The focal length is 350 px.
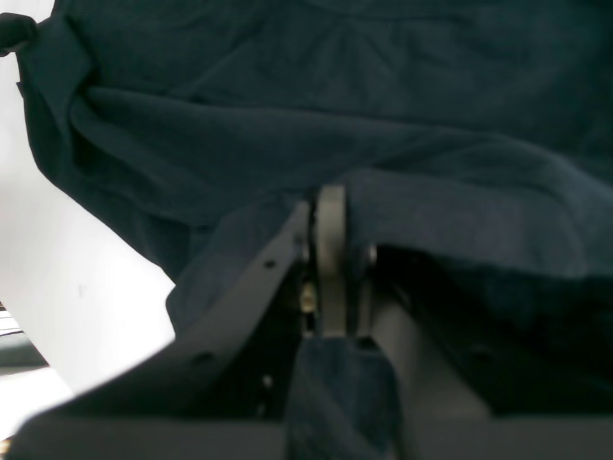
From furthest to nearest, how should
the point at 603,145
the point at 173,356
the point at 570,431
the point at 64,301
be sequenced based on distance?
the point at 64,301 → the point at 603,145 → the point at 173,356 → the point at 570,431

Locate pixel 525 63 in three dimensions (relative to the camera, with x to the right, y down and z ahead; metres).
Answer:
(0.093, -0.070, 0.138)

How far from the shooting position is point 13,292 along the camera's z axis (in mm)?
512

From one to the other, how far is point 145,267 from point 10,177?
1.314ft

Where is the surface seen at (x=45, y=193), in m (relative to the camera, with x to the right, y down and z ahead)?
(-0.328, -0.046, 0.480)

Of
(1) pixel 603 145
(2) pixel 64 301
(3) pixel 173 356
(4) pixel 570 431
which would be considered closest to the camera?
(4) pixel 570 431

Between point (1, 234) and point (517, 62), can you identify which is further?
point (1, 234)

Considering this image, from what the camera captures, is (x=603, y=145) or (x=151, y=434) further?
(x=603, y=145)

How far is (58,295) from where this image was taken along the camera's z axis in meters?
0.43

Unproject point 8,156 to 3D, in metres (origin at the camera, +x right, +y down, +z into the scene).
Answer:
(-0.453, -0.113, 0.585)

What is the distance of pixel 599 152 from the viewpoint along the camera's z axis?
122mm

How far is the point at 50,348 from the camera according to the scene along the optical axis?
426mm

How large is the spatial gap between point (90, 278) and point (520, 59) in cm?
41.8

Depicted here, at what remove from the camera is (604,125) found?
12.1 centimetres

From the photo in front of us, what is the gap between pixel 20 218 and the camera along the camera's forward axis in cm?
52.8

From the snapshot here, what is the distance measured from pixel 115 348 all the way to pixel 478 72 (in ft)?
1.22

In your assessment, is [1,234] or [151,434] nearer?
[151,434]

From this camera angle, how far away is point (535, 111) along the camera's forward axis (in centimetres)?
13.4

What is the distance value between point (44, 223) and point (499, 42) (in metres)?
0.53

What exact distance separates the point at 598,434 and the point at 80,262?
46.0cm

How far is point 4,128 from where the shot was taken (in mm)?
614

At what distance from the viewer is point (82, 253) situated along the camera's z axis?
403 millimetres
